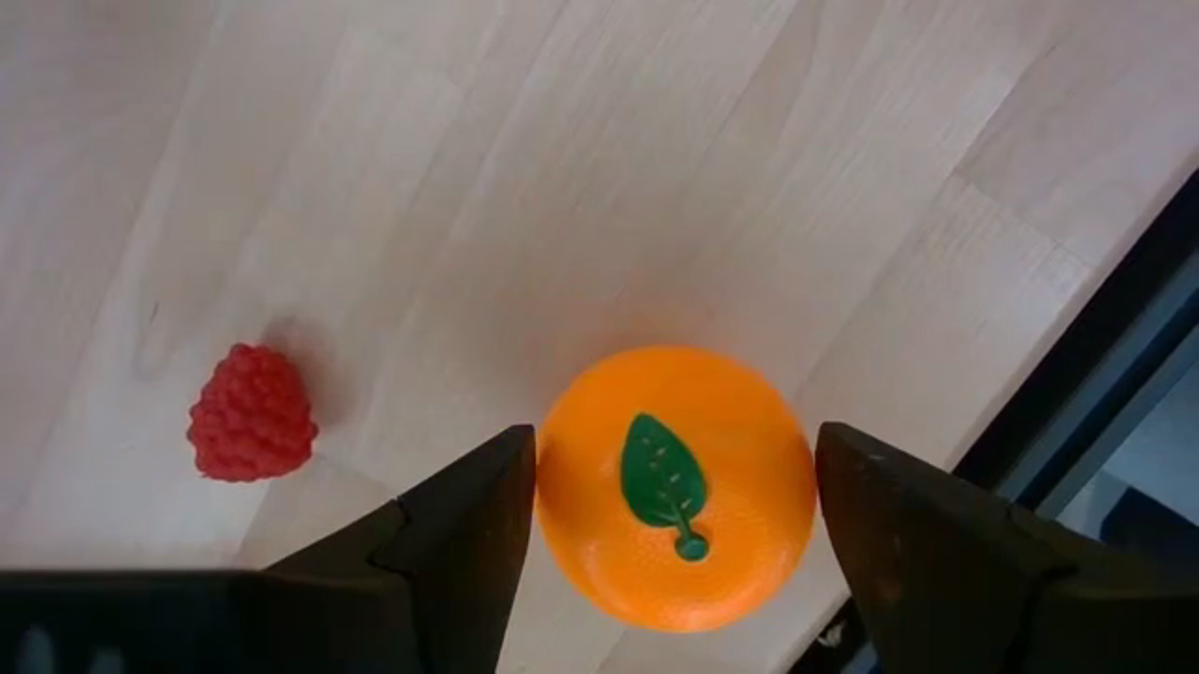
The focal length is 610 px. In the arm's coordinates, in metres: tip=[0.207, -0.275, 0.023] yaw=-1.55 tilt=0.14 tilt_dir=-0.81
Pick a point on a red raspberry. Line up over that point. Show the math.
Red raspberry: at (251, 412)
Where the gripper would land: (661, 448)
Gap right in the image ~ -0.076 m
Gap up in the image ~ 0.005 m
Image right, in the arm's axes = (cos(yaw), sin(yaw)) = (cos(-1.55), sin(-1.55)) = (0.021, -1.000)
Image up, in the arm's axes = (-sin(yaw), cos(yaw)) = (1.000, 0.021)
Move = gap right * image right + gap up * image up = -0.076 * (0.021, -1.000) + 0.005 * (1.000, 0.021) = (0.003, 0.076) m
New position = tip + move = (0.207, -0.275) + (0.003, 0.076) = (0.210, -0.199) m
Distance to move = sqrt(0.003**2 + 0.076**2) = 0.076 m
Lined up already (within 0.02 m)? 0.076 >= 0.02, so no
